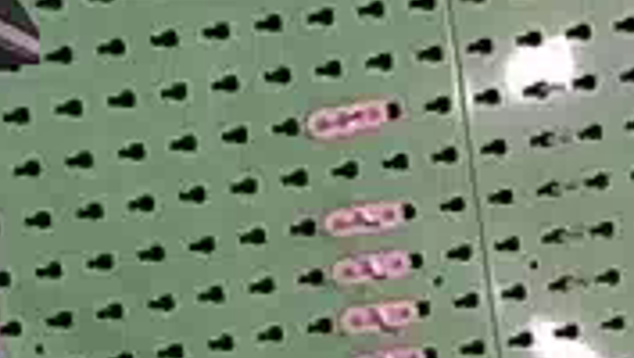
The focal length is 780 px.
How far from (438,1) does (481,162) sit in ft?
0.530

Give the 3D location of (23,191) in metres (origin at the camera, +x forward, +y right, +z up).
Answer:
(0.757, -0.278, -0.013)

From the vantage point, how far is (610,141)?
0.766 metres

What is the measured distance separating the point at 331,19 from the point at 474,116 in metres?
0.170

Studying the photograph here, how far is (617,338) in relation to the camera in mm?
774

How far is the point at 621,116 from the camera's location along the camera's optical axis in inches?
30.12

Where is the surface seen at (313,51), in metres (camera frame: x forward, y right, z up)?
(0.757, -0.002, 0.121)

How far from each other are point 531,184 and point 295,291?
0.260 meters

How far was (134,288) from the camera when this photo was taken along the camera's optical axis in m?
0.762

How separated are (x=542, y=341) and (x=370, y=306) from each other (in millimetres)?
182

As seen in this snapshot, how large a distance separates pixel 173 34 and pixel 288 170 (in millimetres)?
178

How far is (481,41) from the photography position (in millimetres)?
782

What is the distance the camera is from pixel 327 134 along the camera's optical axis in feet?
2.495

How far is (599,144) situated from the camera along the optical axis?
0.766m

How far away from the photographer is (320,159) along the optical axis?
76.1cm

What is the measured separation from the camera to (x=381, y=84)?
29.91 inches

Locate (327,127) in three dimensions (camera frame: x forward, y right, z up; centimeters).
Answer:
(76.0, 1.2, 4.9)

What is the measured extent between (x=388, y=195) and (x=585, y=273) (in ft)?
0.719
